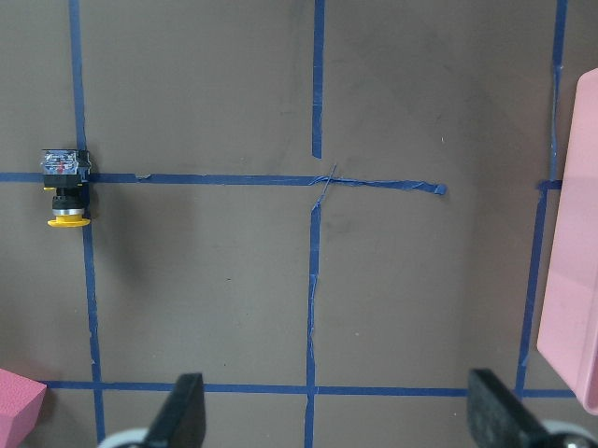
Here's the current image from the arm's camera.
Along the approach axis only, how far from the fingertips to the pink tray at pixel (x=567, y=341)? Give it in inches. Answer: About 9.8 in.
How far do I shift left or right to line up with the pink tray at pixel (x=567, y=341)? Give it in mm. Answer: 242 mm to the right.
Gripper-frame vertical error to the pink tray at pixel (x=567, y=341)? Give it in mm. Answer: 79 mm down.
